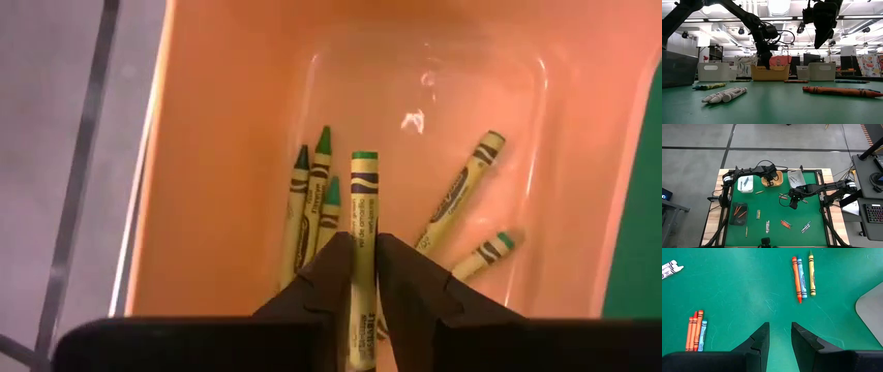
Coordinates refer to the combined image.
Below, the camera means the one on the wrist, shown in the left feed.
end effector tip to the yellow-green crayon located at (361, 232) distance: 0.6 cm
